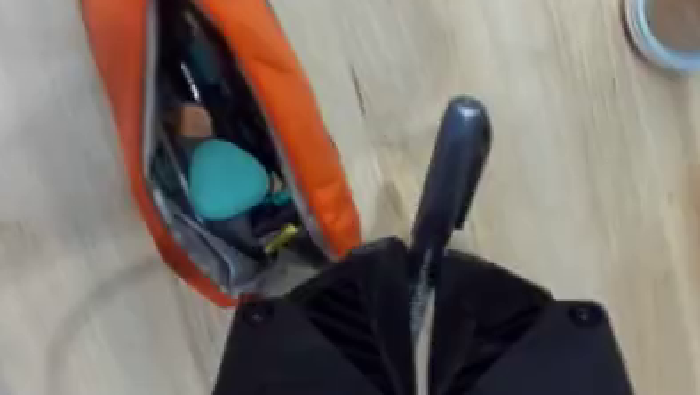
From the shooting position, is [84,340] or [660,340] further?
[660,340]

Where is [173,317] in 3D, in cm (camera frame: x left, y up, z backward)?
(10.0, -6.9, -38.0)

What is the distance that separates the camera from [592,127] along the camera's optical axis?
0.420 meters

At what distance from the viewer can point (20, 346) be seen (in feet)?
1.207

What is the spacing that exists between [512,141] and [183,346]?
23.5cm

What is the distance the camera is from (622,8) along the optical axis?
0.422 metres

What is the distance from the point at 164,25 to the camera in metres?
0.342

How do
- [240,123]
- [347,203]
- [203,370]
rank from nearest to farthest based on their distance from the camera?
[347,203] → [240,123] → [203,370]

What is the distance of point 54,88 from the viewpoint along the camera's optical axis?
1.215 ft

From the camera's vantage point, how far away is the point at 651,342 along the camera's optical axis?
429mm

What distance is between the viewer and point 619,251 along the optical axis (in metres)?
0.424

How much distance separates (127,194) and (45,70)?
7.8 cm

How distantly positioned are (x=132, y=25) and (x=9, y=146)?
12.0 cm

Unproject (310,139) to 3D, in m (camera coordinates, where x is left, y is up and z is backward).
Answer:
(0.018, 0.027, -0.310)

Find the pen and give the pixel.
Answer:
[445,201]

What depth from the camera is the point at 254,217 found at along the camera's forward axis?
1.172ft

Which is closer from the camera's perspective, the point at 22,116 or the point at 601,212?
the point at 22,116

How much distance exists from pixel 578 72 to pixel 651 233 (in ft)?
0.400
